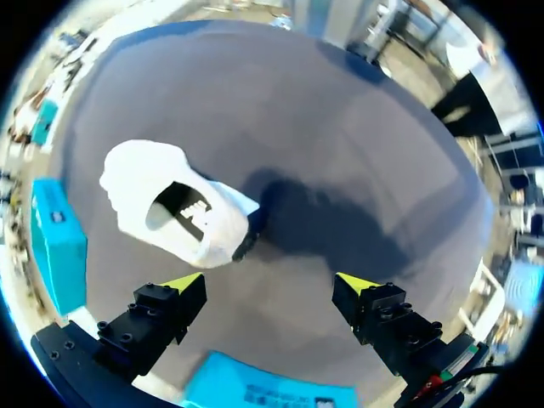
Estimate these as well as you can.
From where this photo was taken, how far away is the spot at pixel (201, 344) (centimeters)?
25.9 cm
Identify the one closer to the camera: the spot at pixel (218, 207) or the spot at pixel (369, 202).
The spot at pixel (218, 207)
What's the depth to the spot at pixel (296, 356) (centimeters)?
24.9 cm
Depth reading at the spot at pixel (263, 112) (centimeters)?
24.3 cm
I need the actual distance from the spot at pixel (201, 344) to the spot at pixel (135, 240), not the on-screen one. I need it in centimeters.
23.8 cm
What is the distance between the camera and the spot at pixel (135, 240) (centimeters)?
26.1 cm
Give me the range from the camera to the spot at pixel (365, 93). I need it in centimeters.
23.4 cm
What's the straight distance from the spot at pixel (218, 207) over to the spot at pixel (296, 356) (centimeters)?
30.6 cm
